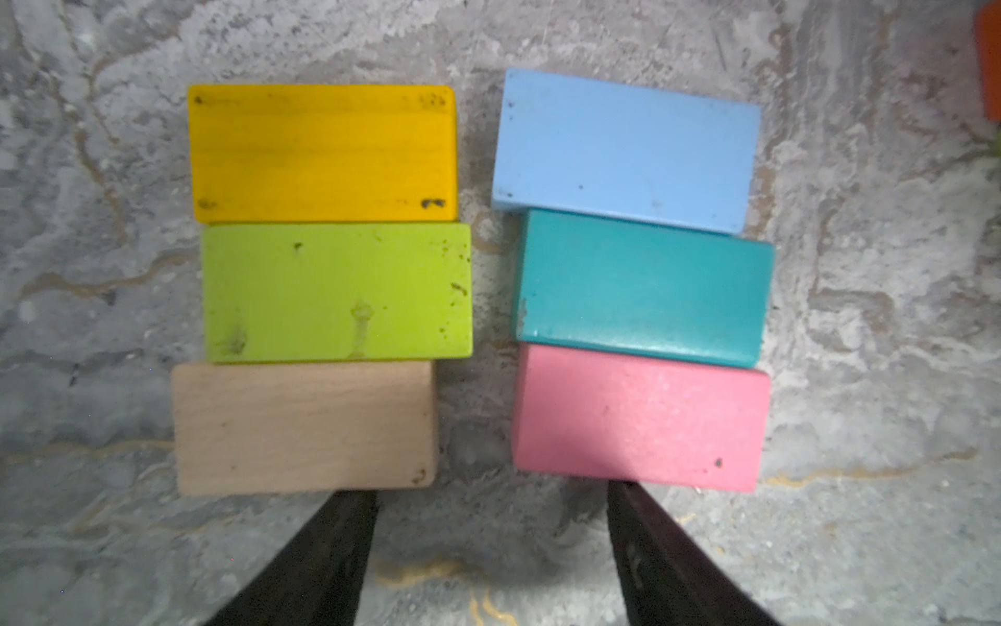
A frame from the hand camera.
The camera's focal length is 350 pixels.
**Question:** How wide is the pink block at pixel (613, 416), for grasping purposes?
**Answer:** Maybe 28mm.

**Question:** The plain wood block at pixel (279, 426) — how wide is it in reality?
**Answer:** 29mm or so.

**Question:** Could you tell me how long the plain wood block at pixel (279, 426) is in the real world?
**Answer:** 59mm or so.

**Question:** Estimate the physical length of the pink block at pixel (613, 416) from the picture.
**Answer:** Looks like 61mm.

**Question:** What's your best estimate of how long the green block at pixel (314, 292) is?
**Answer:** 60mm end to end.

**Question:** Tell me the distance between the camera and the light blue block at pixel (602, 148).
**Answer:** I'd estimate 80mm.

